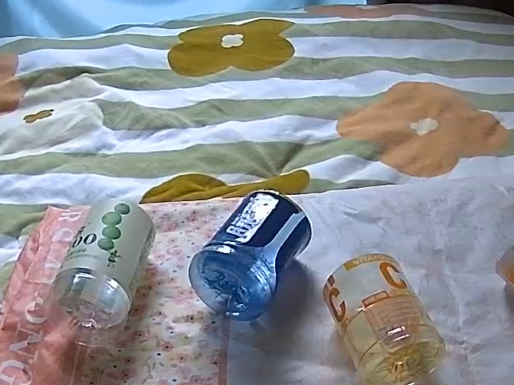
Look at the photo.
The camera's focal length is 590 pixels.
If the robot must leave behind whichever item appears nearer the top of the photo, which of the green-dotted white cup near (102, 263) or the yellow cup near (385, 324) does it take? Answer: the yellow cup
If the arm carries something sideways from the yellow cup near (385, 324) to the green-dotted white cup near (102, 263), which direction does it move across the picture, left or right? Answer: left
On a mirror-reversed display of this view, which side of the blue cup near (250, 255) would the green-dotted white cup near (102, 263) show up on, left or right? Answer: right
A list of the two items meant to run from left to right was accidentally written right to left. Which item heads that mistaken list, the blue cup near (250, 255) or the yellow cup near (385, 324)? Answer: the yellow cup
